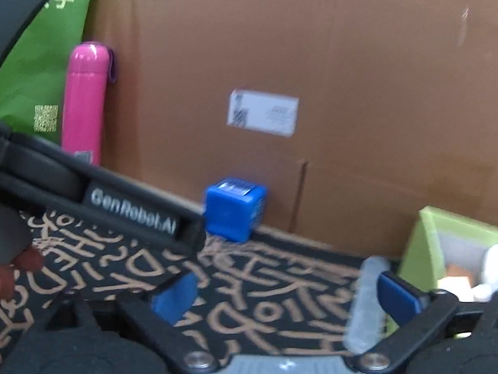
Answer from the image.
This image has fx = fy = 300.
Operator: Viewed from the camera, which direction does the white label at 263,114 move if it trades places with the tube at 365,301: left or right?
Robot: right
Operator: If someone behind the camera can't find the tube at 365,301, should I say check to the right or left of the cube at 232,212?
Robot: right
